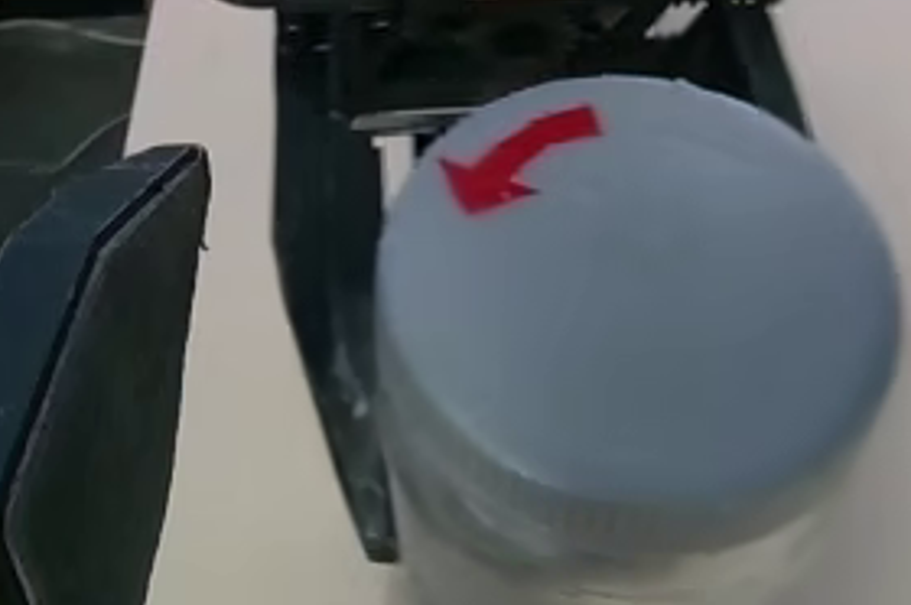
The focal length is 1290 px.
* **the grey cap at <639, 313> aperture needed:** 2 in
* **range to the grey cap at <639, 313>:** 5 in
